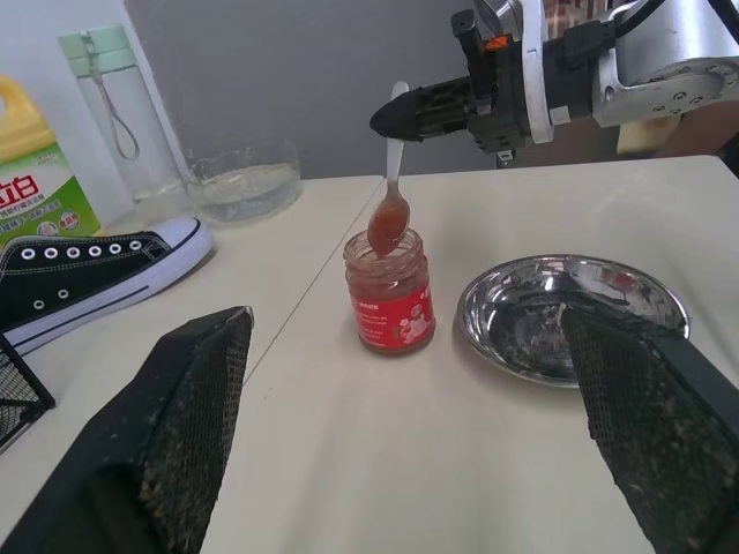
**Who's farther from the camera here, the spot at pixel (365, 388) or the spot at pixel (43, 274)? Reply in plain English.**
I'd go with the spot at pixel (43, 274).

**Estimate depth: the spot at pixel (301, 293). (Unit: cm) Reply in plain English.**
I'd estimate 41.6 centimeters.

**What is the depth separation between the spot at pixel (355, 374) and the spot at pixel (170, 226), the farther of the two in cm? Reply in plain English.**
Estimated 16.4 centimeters.

